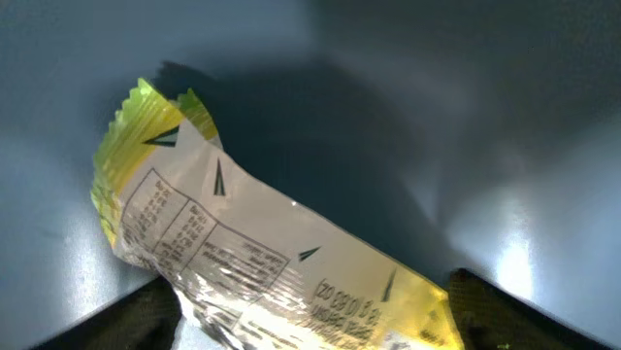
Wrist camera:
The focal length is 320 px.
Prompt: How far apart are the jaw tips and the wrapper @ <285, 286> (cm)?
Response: 2 centimeters.

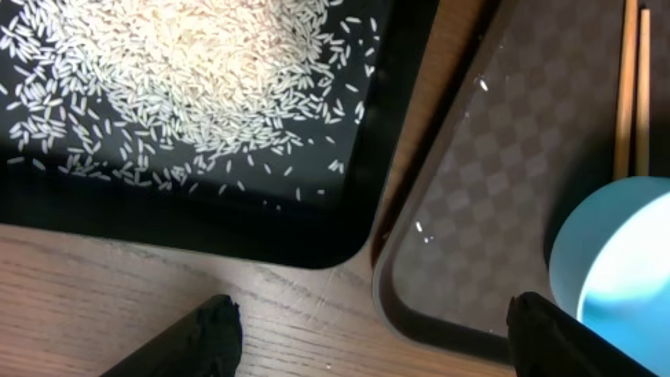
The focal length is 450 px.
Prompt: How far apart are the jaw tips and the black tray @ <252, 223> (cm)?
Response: 15 centimeters.

